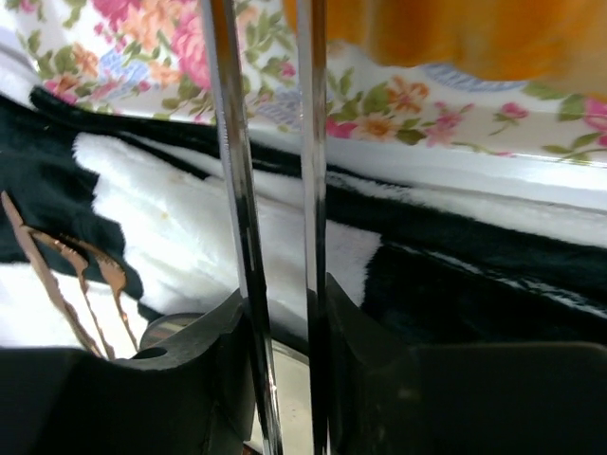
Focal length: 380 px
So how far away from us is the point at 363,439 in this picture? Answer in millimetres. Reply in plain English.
The distance between the camera and the point at 363,439 comes out to 60mm.
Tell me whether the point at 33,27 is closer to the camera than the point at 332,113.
No.
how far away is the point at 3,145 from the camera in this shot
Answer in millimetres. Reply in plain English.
The point at 3,145 lies at roughly 203mm from the camera.
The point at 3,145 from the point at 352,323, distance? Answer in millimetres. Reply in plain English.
The segment joining the point at 3,145 and the point at 352,323 has a length of 221mm.
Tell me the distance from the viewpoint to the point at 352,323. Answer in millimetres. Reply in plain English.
The distance between the lens and the point at 352,323 is 90mm.
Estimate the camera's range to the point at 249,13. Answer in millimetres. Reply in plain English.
From where the picture was taken, the point at 249,13 is about 133mm away.
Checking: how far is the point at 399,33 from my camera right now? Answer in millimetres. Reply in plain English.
The point at 399,33 sits 89mm from the camera.
